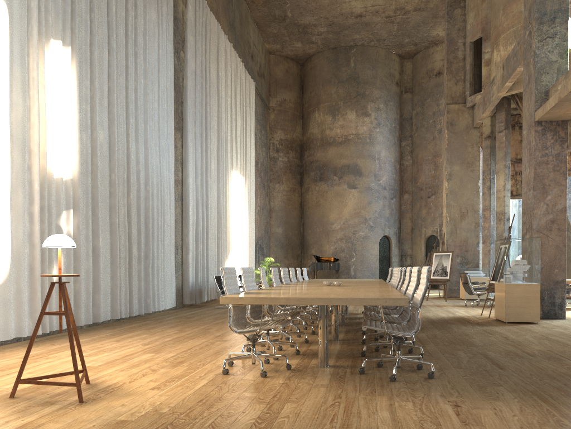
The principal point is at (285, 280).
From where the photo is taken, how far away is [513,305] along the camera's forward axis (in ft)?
29.0

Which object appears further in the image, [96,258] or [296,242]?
[296,242]

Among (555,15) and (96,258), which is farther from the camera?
(555,15)

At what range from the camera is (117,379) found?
176 inches

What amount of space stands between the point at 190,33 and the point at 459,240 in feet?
34.3

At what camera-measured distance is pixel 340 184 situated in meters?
23.5

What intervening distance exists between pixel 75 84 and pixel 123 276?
3.45m

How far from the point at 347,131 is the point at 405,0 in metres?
5.90

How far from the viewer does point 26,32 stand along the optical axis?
6.78 meters

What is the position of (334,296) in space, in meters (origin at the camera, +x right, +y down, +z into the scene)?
(0.43, 0.13, 4.28)

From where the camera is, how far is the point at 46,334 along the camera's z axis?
7.37 meters

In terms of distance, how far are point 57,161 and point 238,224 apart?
10301mm

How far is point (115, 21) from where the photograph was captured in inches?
359

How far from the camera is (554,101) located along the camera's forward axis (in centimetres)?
855

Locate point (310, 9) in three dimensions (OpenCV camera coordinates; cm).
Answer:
(101, -1105, 1997)

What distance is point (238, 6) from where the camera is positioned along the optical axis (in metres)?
18.3

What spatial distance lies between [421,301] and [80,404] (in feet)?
9.62

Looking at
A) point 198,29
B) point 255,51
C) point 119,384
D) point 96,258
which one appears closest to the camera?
point 119,384

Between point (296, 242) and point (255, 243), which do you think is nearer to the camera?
point (255, 243)

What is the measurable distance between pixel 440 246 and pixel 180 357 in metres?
19.7

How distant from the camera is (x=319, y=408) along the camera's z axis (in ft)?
11.6

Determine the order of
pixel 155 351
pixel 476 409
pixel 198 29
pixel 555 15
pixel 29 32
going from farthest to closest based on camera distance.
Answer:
pixel 198 29 > pixel 555 15 > pixel 29 32 > pixel 155 351 > pixel 476 409

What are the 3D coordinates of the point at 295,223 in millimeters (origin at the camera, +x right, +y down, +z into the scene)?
(530, -2959, 25165)
